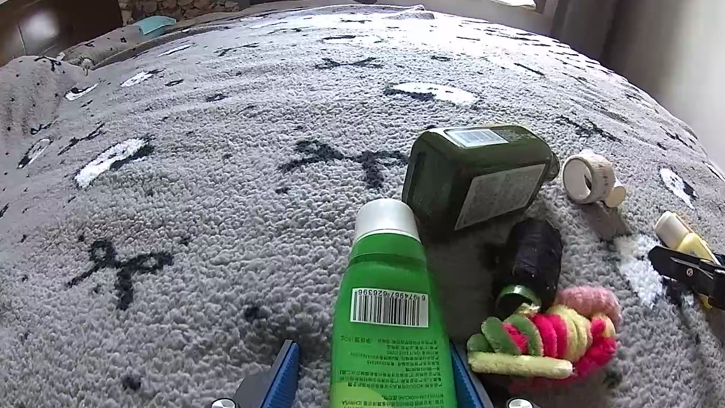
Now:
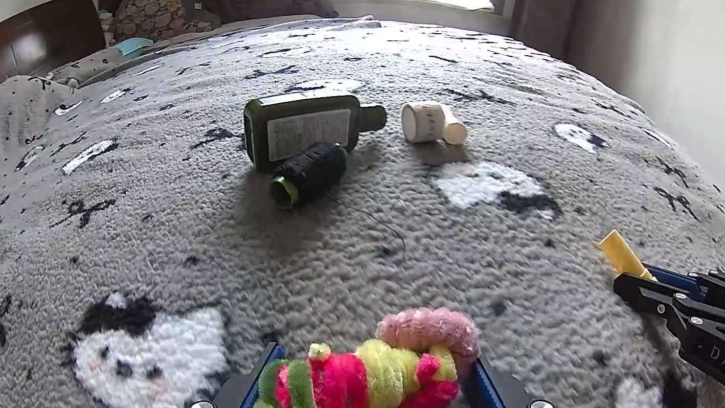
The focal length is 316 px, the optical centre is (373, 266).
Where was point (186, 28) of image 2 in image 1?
[212, 8]
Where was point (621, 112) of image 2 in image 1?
[684, 142]
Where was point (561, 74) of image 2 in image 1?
[627, 93]
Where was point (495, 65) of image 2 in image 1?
[575, 81]
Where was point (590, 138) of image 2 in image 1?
[684, 187]
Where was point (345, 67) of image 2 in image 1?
[439, 69]
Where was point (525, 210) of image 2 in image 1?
[681, 301]
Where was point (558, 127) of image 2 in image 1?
[662, 174]
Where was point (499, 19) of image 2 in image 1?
[540, 18]
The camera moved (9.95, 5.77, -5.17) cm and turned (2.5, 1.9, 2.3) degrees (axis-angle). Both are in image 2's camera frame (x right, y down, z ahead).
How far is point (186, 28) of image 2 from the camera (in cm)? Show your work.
Same point in image 1: (212, 8)
Lens distortion: too large to triangulate
Depth by eye ≈ 93.2 cm
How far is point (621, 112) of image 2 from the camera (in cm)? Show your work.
Same point in image 1: (684, 142)
Lens distortion: too large to triangulate
Depth by eye ≈ 44.4 cm
